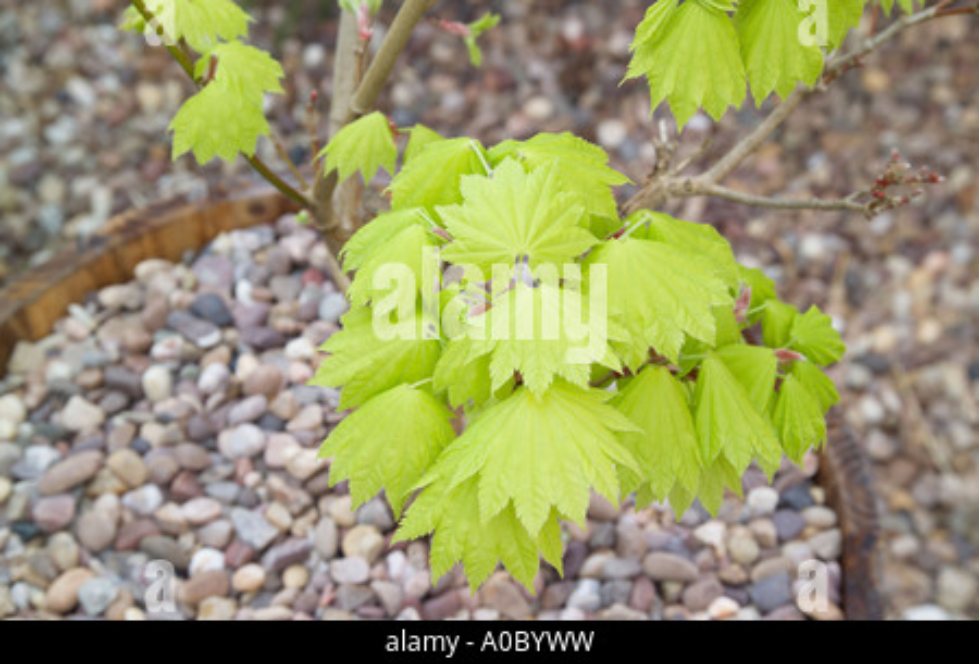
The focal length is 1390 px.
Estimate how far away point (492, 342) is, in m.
0.367
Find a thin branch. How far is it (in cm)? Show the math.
Position in the image: (764, 199)
Endpoints: (671, 188), (866, 210)
Span in the image = √((866 - 671)² + (210 - 188)²) = 196 px
Physical span ≈ 7.4 cm
Distance = focal length · physical span / span in the image = 1390 · 7.4 / 196 = 52.5 cm
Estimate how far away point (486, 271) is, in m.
0.386
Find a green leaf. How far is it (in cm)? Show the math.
Position in the image: (540, 453)
Endpoints: (423, 480), (634, 429)
Span in the image = √((634 - 423)² + (480 - 429)²) = 217 px
Physical span ≈ 5.9 cm
Distance = focal length · physical span / span in the image = 1390 · 5.9 / 217 = 37.8 cm
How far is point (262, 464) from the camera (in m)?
0.589
